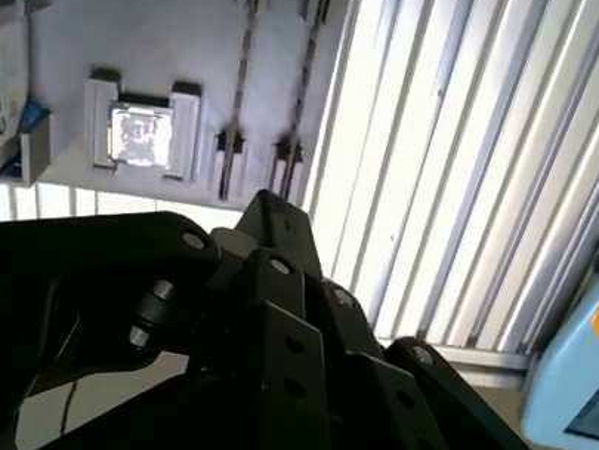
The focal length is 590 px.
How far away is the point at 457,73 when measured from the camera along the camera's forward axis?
350 mm

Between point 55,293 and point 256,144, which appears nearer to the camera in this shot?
point 55,293

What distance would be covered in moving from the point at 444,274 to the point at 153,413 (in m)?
0.361

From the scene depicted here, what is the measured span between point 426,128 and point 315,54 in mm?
84

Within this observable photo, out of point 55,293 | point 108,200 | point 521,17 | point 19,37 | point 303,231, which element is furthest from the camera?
point 108,200

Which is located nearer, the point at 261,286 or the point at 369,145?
the point at 261,286

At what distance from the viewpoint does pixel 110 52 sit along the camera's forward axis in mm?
322

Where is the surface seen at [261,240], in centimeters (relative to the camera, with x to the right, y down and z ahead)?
(-0.9, 0.4, 13.6)

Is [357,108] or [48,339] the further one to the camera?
[357,108]

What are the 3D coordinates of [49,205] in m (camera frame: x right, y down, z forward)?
(-0.164, -0.013, 0.371)

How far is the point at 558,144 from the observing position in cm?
37.5

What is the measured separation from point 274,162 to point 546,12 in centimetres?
17.1

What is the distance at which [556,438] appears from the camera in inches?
17.67

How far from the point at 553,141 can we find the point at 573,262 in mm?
95

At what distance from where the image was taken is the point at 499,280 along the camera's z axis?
423 mm

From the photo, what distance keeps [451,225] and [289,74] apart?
150 mm

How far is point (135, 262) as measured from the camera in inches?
3.88

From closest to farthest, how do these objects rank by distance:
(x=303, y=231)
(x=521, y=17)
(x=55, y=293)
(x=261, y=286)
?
(x=55, y=293) → (x=261, y=286) → (x=303, y=231) → (x=521, y=17)

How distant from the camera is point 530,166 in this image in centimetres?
38.1

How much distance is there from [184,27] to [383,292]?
8.78 inches

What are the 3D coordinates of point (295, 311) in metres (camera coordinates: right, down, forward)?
(-0.001, 0.016, 0.105)

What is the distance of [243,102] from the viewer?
0.341 meters

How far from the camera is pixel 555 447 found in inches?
17.84
